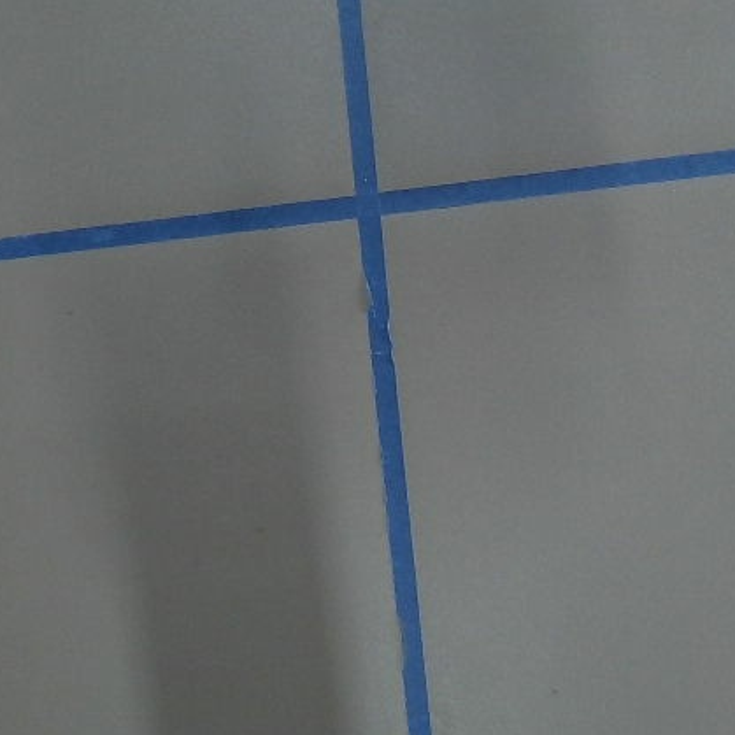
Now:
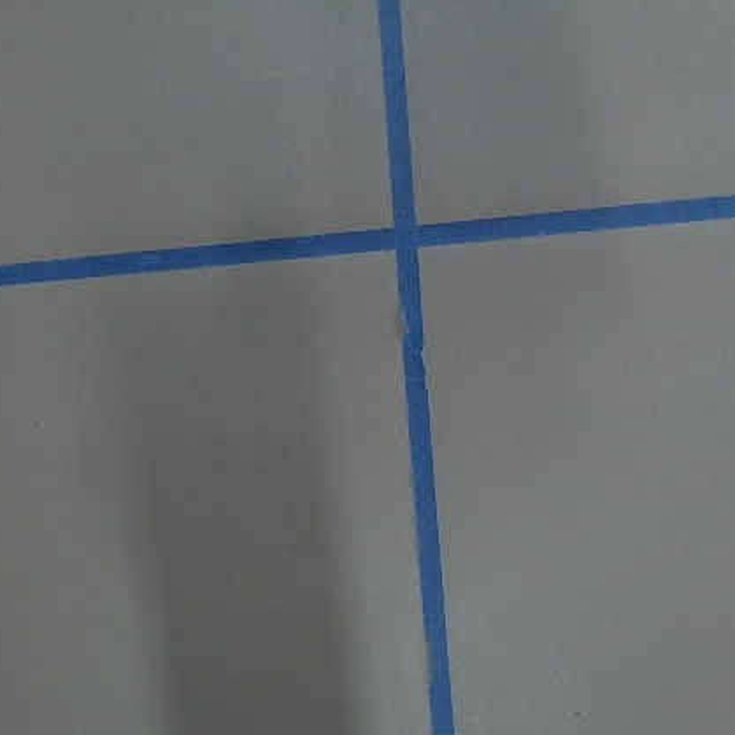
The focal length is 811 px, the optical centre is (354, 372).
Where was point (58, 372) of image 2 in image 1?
[12, 355]
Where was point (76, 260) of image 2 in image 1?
[26, 237]
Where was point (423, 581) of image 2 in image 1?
[394, 561]
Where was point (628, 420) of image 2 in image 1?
[603, 389]
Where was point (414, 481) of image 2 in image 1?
[383, 458]
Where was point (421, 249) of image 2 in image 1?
[385, 218]
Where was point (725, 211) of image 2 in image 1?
[699, 169]
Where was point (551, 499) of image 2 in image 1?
[524, 473]
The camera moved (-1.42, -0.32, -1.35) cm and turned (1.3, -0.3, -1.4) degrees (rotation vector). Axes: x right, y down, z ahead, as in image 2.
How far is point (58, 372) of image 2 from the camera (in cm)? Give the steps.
Same point in image 1: (12, 355)
Lens distortion: small
With the camera's turn undone = (12, 355) rotated by (-1.3, 0.3, 1.4) degrees = (17, 365)
Parallax in x = 17 - 58 = -41 px
Pixels from centre = 17 - 354 = -337 px
Depth = (focal length · move right - pixels from centre · move ahead) / parallax = (811 · (-1.42) - (-337) · (-1.35)) / (-41) = (-1151.62 - 454.95) / (-41) = -1606.57 / (-41) = 39.2 cm
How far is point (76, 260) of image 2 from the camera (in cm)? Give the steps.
Same point in image 1: (26, 237)
Lens distortion: small
With the camera's turn undone = (26, 237) rotated by (-1.3, 0.3, 1.4) degrees = (35, 248)
Parallax in x = 35 - 76 = -41 px
Pixels from centre = 35 - 354 = -319 px
Depth = (focal length · move right - pixels from centre · move ahead) / parallax = (811 · (-1.42) - (-319) · (-1.35)) / (-41) = (-1151.62 - 430.65) / (-41) = -1582.27 / (-41) = 38.6 cm
